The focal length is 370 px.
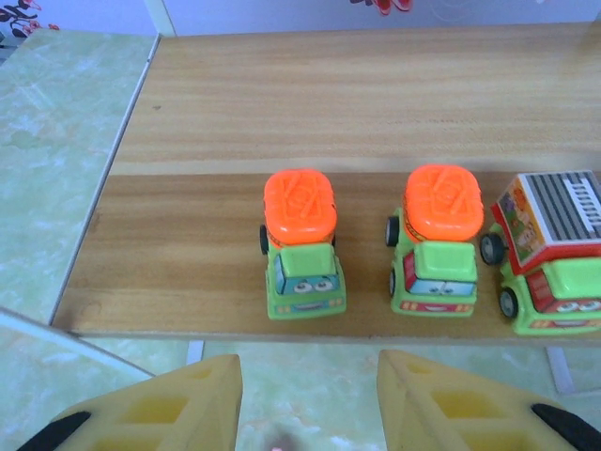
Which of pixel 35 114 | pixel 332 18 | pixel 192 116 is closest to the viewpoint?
pixel 192 116

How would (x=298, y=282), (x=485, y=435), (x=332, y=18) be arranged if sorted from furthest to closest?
(x=332, y=18)
(x=298, y=282)
(x=485, y=435)

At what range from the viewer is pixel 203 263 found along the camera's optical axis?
0.157 metres

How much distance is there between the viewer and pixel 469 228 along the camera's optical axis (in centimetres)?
12.0

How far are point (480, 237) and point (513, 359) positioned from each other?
18.1 centimetres

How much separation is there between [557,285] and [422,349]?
190 mm

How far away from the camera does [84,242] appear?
0.166 metres

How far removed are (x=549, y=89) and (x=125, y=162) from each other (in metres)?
0.232

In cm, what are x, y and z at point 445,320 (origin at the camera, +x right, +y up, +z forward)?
(5.4, -3.6, 13.8)

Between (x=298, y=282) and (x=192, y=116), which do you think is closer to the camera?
(x=298, y=282)

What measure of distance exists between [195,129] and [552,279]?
17.5 cm

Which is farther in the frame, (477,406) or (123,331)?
(123,331)

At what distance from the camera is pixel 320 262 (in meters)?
0.123

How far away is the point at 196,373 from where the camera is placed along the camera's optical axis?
0.078m

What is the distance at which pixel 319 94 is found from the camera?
206mm

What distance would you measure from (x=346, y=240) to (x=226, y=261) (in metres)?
0.052

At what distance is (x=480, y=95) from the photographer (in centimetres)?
19.9

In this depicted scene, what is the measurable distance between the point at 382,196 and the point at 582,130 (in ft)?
0.364

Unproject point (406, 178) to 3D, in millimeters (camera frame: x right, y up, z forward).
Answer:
(49, 22, 173)

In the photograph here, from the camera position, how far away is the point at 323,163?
0.592 ft

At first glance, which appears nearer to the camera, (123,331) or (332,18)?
(123,331)

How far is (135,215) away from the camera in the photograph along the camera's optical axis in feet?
0.563

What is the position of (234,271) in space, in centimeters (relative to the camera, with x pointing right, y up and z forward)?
(-2.9, -1.9, 15.4)
